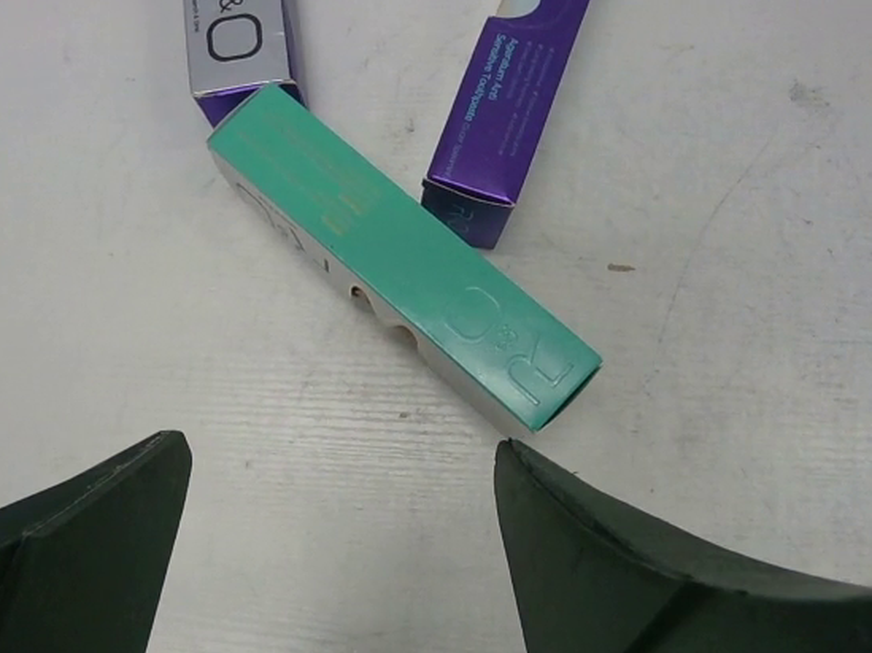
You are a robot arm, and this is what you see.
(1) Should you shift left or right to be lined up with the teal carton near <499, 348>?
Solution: I'd say right.
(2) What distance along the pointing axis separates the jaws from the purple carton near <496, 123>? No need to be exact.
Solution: About 0.17 meters, forward only.
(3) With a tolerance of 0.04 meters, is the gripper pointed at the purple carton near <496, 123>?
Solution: no
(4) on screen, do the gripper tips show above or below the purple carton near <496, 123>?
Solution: The gripper tips appear below the purple carton near <496, 123> in the shot.
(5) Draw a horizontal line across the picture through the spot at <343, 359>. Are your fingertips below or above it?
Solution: The fingertips appear below the spot at <343, 359> in the picture.
